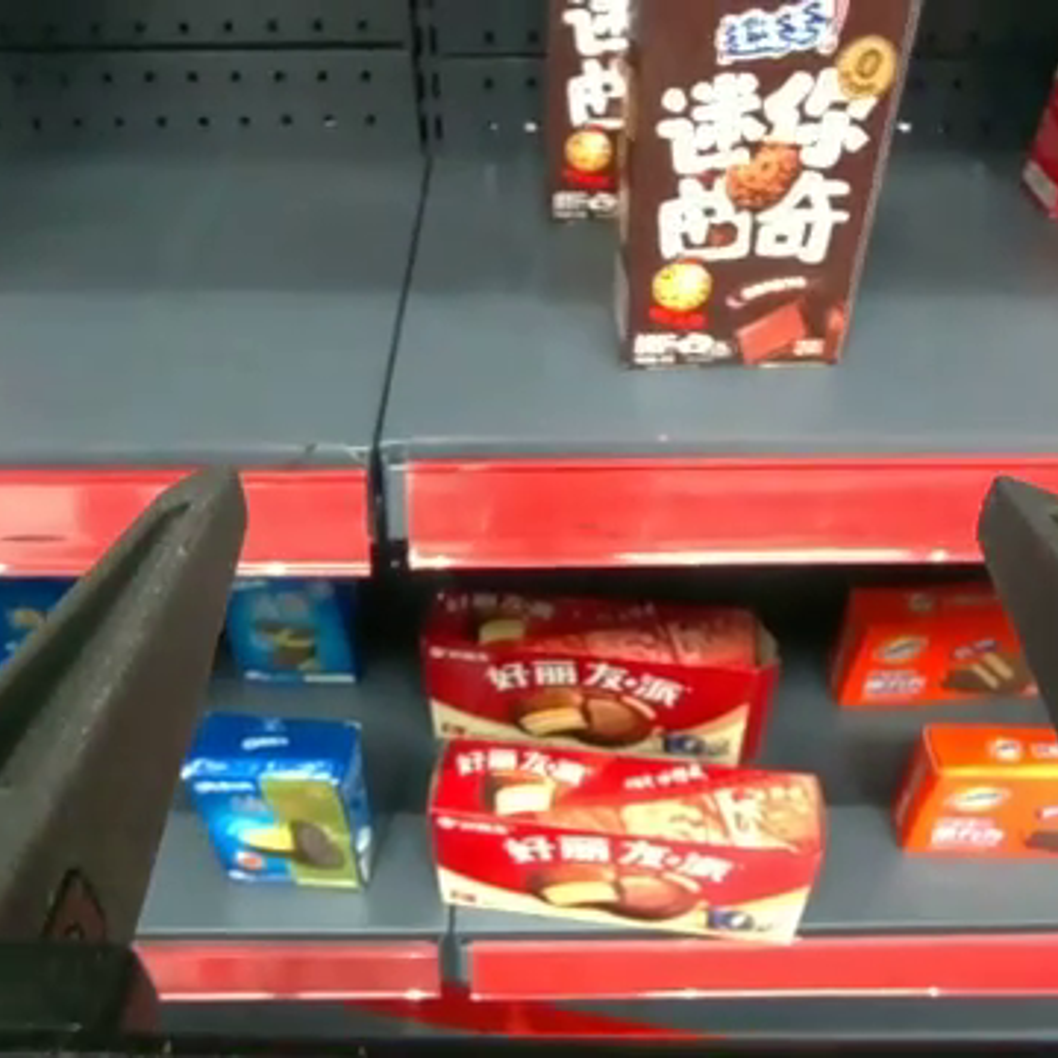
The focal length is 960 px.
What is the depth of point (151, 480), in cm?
35.8
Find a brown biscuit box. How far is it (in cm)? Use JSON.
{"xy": [762, 83], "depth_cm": 33.0}
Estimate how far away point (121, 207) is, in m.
0.506
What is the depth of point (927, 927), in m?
0.644
